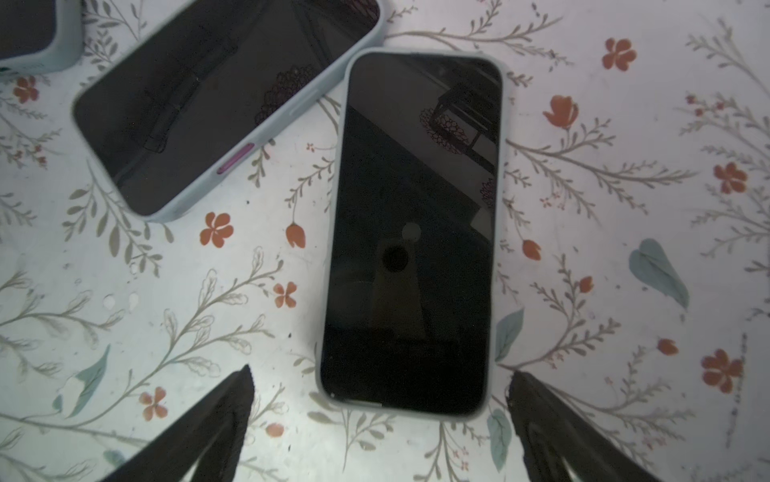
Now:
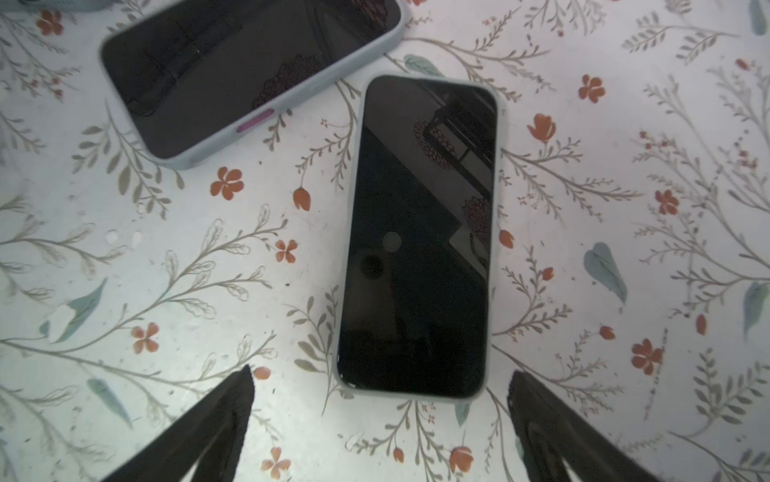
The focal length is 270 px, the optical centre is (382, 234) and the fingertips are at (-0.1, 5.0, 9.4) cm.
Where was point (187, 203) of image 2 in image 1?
[178, 257]
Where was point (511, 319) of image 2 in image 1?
[547, 343]
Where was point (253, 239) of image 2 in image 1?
[250, 286]
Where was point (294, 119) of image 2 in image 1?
[278, 148]
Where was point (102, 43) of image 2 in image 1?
[73, 101]
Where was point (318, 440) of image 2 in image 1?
out of view
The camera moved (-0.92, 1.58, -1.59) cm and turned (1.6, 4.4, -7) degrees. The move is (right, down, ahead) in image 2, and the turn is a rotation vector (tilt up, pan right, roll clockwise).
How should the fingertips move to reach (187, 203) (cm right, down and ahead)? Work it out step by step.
In image 1: (178, 257)
Lens distortion: small
Corrected for the turn = (178, 257) rotated by (-1.6, -4.4, 7) degrees = (141, 238)
Parallax in x = 141 − 187 = -46 px
Pixels from centre = 141 − 382 = -241 px
Depth = (focal length × move right − pixels from centre × move ahead) / parallax = (270 × (-0.92) − (-241) × (-1.59)) / (-46) = (-248.4 − 383.19) / (-46) = -631.59 / (-46) = 13.7 cm
Right of the camera ≈ -10.0 cm
Down from the camera ≈ -1.4 cm
From the fingertips = (right, down, depth) − fingertips = (-10.0, -1.4, 13.7) − (-0.1, 5.0, 9.4) = (-9.9, -6.4, 4.3) cm
Between the fingers? no
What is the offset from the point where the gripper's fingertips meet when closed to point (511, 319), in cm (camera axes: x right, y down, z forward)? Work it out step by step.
In image 1: (547, 343)
Lens distortion: small
Corrected for the turn = (547, 343) rotated by (-1.6, -4.4, 7) degrees = (507, 365)
Parallax in y = 365 − 319 = 46 px
Pixels from centre = 365 − 234 = 131 px
Depth = (focal length × move down − pixels from centre × move ahead) / parallax = (270 × 1.58 − 131 × (-1.59)) / 46 = (426.6 − (-208.29)) / 46 = 634.89 / 46 = 13.8 cm
Right of the camera ≈ 6.6 cm
Down from the camera ≈ 4.1 cm
From the fingertips = (right, down, depth) − fingertips = (6.6, 4.1, 13.8) − (-0.1, 5.0, 9.4) = (6.7, -0.9, 4.4) cm
Between the fingers? no
